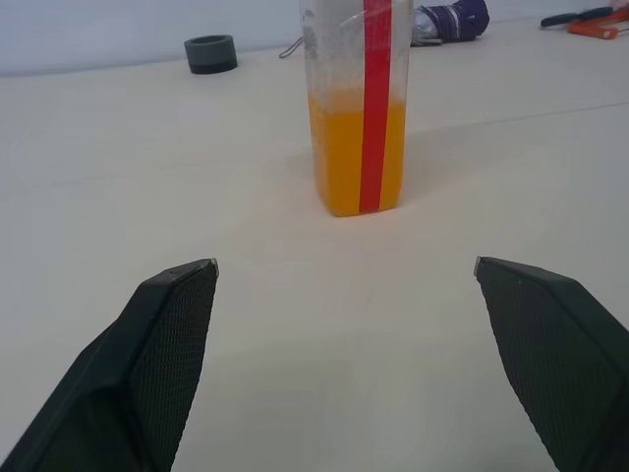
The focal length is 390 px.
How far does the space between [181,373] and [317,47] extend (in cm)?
15.4

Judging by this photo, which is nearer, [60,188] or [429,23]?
[60,188]

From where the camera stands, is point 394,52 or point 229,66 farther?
point 229,66

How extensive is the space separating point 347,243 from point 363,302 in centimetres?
4.2

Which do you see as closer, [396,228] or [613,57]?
[396,228]

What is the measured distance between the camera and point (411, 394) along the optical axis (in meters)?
0.130

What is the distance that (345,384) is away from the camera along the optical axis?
0.447 ft

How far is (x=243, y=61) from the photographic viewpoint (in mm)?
528

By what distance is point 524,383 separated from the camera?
8.0cm

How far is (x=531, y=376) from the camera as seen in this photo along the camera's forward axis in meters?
0.078

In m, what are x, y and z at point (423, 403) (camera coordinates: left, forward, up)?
(-0.035, 0.125, -0.053)

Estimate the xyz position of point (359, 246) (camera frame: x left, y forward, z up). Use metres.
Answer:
(-0.023, 0.200, -0.004)

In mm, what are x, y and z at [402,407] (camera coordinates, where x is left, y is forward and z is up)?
(-29, 127, -55)

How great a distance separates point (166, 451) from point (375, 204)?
17.0 cm

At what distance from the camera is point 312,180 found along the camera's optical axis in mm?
255

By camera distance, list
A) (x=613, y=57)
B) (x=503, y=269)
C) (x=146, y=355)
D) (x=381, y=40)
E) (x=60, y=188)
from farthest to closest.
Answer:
(x=613, y=57), (x=60, y=188), (x=381, y=40), (x=503, y=269), (x=146, y=355)

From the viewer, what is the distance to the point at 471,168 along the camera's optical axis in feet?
0.822

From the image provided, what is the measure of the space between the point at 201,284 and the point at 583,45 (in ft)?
1.858

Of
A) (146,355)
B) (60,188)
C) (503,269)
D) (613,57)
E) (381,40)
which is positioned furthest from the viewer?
(613,57)

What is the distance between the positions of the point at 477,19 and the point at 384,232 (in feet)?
1.421

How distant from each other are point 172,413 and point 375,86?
16.0 cm

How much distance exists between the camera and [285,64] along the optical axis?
1.634ft

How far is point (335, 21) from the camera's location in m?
0.165
